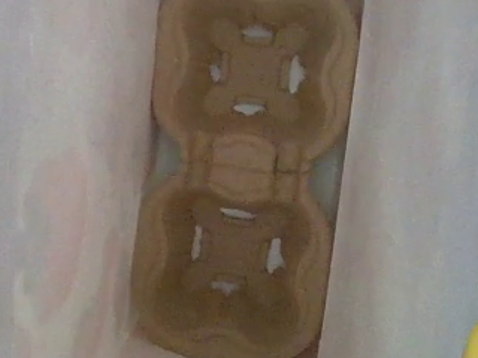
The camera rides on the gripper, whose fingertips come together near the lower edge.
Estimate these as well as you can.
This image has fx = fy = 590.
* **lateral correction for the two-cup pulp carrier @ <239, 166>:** Right
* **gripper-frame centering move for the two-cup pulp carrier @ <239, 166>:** Right: 39 millimeters / down: 86 millimeters
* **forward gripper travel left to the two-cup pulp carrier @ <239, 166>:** 209 millimeters
